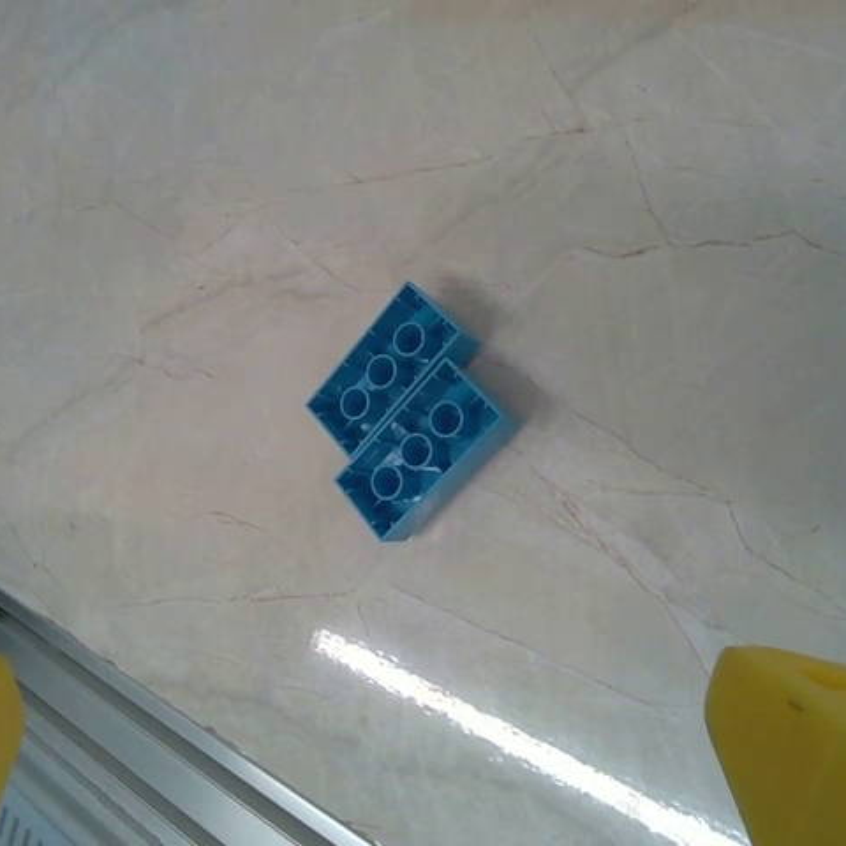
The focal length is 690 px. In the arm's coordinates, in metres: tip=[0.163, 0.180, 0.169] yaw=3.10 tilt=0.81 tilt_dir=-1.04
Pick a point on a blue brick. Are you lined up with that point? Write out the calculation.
Blue brick: at (450, 427)
Spot straight below the gripper: (602, 610)
Offset right in the image ≈ -0.045 m
Offset up in the image ≈ 0.064 m
Image right, in the arm's axes = (cos(yaw), sin(yaw)) = (cos(3.10), sin(3.10)) = (-0.999, 0.042)
Image up, in the arm's axes = (-sin(yaw), cos(yaw)) = (-0.042, -0.999)
Move = offset right × image right + offset up × image up = -0.045 × (-0.999, 0.042) + 0.064 × (-0.042, -0.999) = (0.042, -0.066) m
Goal = tip + move = (0.163, 0.180) + (0.042, -0.066) = (0.205, 0.114) m
Distance to move = √(0.042² + (-0.066)²) = 0.078 m
Lined up (within 0.02 m)? 0.078 ≥ 0.02, so no
